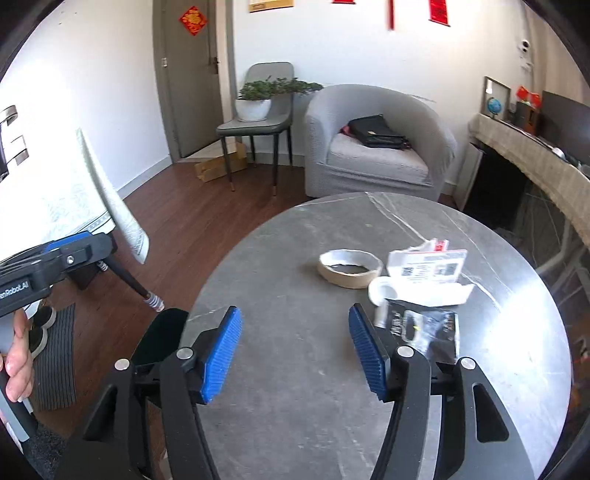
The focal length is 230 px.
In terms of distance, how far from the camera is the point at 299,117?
1.39m

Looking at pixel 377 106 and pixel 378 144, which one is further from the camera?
pixel 377 106

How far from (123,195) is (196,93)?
132.5 cm

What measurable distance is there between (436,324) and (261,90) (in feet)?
4.10

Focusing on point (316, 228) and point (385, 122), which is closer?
point (316, 228)

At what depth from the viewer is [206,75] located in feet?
6.01

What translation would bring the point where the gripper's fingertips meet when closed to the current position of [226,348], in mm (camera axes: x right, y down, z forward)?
(-30, 5, -44)

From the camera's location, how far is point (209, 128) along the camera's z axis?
2233 millimetres

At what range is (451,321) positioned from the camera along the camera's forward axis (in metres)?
0.15

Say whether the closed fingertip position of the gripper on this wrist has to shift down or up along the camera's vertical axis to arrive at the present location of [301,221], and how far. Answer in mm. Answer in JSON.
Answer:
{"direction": "up", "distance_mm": 71}

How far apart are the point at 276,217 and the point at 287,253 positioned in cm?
6.9

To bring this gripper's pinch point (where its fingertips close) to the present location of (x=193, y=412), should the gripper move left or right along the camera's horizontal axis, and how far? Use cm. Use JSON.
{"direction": "left", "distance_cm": 2.8}

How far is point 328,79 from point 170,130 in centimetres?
156.5

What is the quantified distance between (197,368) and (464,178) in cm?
169.8

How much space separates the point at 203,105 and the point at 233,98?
36.11 inches

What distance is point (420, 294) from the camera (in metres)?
0.17

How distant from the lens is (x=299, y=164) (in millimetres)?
1645

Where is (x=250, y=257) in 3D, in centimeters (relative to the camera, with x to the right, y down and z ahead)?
(-4.7, 0.9, 24.1)

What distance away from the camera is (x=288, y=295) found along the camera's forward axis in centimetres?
20.4

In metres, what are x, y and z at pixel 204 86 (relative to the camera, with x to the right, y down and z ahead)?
(-1.002, -1.803, 1.899)

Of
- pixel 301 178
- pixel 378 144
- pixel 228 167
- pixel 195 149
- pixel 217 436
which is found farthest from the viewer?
pixel 195 149

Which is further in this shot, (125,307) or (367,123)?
(367,123)

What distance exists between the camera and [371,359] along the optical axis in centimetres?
7.3

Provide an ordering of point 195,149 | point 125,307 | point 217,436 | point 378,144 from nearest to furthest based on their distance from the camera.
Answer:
point 217,436, point 125,307, point 378,144, point 195,149

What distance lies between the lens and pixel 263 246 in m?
0.25

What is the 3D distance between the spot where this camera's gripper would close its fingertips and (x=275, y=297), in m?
0.08

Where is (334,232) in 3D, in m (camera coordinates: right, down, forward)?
(0.048, -0.019, 0.269)
